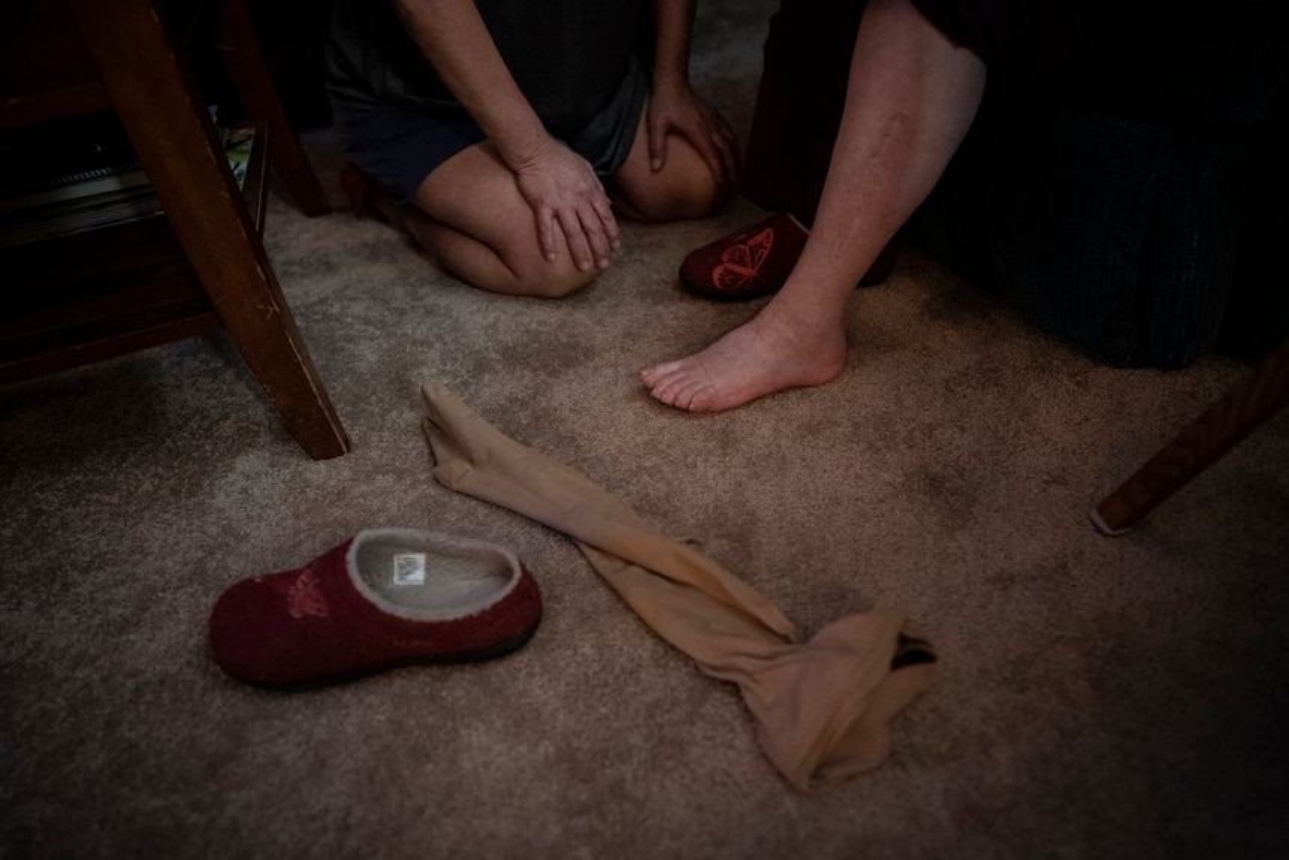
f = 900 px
Please estimate how far the crumpled nylon stocking at column 705, row 604 lies from the red felt slipper at column 377, row 609. Answer: Around 25.4 cm
At what distance from the camera does the crumpled nylon stocking at column 705, row 604 appear? Answer: Around 72.5 cm
Find the depth of the red felt slipper at column 377, row 609. Answer: Around 67.9 cm
What distance separates point column 1270, row 252 from the camera? Answer: Around 82.3 cm
